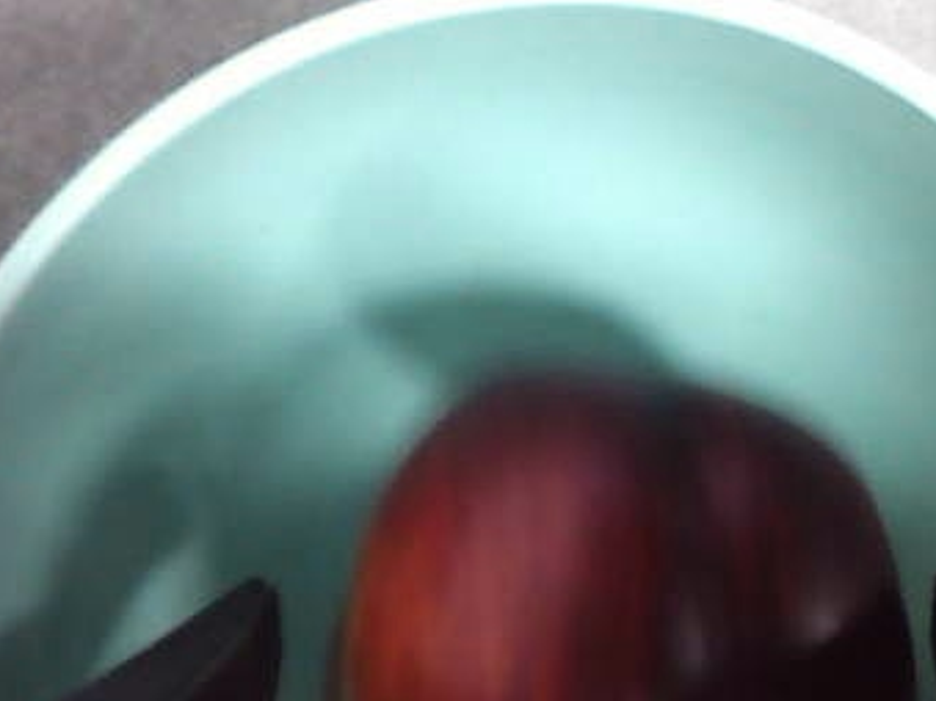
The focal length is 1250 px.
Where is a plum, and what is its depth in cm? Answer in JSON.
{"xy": [619, 696], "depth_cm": 10.3}
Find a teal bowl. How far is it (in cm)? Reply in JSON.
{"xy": [534, 111], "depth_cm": 13.5}
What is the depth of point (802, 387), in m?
0.161
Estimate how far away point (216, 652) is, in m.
0.106
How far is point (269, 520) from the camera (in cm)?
15.3
